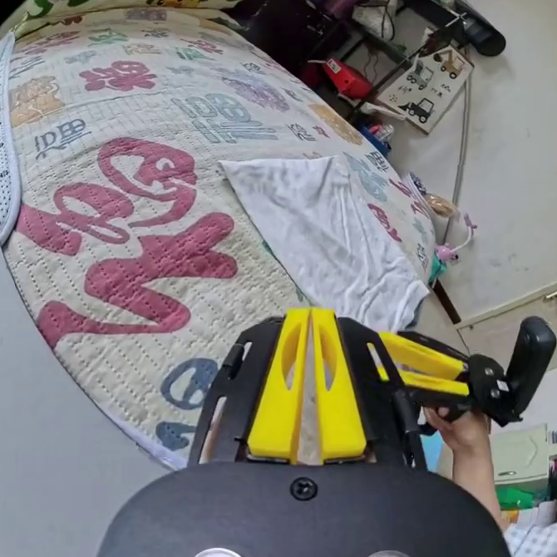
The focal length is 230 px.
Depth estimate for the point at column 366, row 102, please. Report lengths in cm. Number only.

143.0

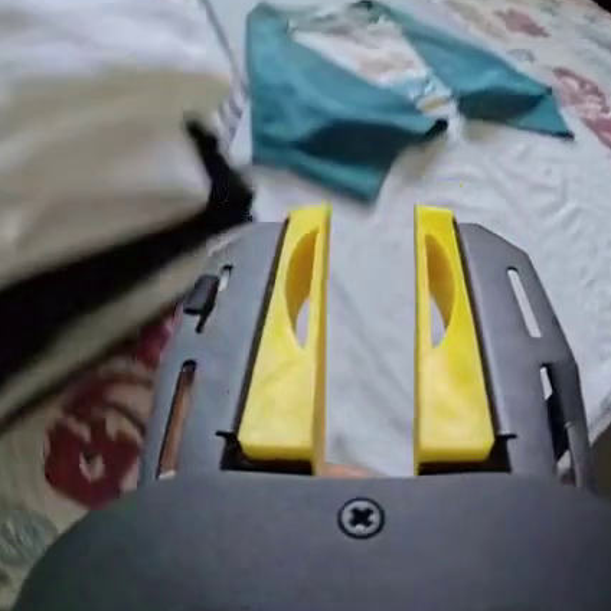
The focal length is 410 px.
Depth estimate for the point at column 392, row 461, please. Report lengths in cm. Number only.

32.9

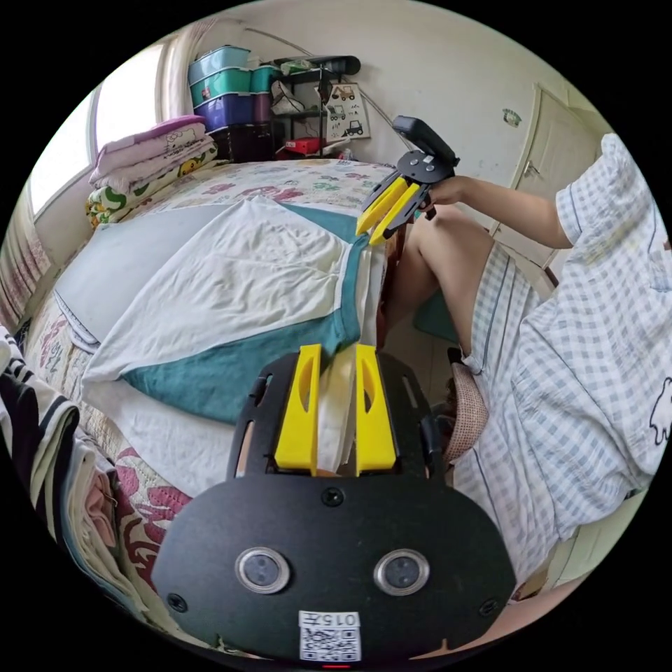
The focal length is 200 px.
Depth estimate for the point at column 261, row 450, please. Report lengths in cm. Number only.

6.3

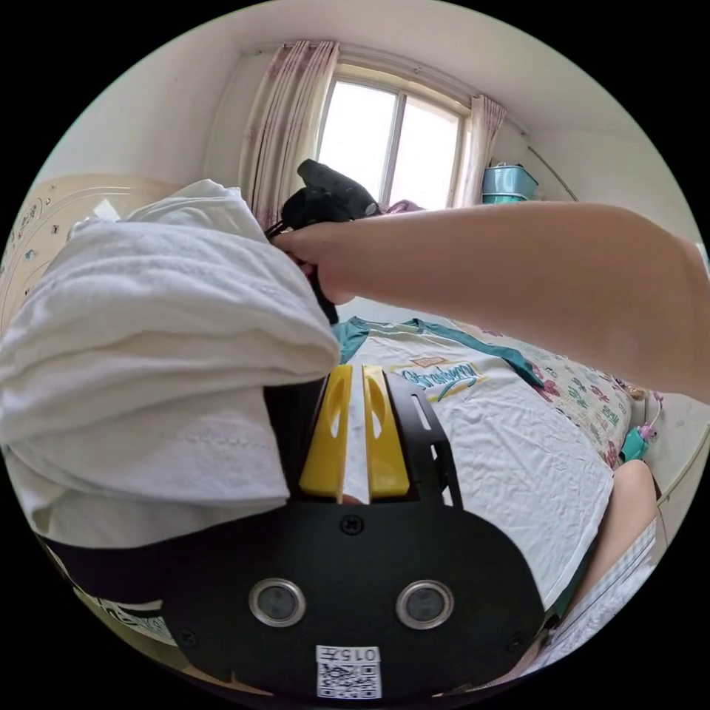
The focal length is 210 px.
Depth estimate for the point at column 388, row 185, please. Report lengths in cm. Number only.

191.8

